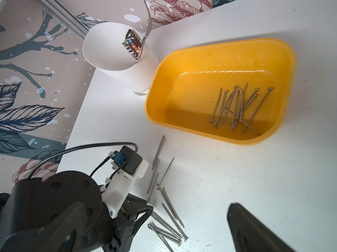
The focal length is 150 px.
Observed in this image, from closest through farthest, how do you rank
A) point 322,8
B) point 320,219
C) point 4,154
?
1. point 320,219
2. point 322,8
3. point 4,154

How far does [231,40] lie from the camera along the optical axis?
1.152 ft

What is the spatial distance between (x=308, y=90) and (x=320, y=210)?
16.3 cm

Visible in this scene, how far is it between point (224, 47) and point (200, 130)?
0.150 metres

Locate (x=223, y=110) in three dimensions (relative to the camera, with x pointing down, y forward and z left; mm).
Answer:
(-28, 306, -108)

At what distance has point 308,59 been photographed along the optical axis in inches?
10.60

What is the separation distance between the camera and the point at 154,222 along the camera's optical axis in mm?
305

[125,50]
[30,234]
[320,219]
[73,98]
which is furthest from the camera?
[73,98]

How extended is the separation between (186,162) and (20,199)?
25.8 cm

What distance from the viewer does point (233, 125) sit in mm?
287

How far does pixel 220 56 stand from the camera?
0.301 m

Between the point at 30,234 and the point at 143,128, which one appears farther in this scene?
the point at 143,128

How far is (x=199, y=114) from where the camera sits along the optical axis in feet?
1.080

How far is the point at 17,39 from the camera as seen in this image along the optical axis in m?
0.464

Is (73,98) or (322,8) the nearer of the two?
(322,8)

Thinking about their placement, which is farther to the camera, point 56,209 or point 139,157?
point 139,157

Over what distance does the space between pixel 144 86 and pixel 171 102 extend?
8.2 cm

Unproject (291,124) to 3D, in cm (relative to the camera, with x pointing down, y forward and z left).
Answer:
(-0.3, 25.2, -19.0)

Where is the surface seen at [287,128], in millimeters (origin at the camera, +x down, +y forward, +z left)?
(3, 253, -185)

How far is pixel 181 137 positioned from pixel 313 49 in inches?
10.42

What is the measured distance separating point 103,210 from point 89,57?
0.299 meters

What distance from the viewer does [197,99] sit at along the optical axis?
1.127 ft

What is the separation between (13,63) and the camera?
464 millimetres
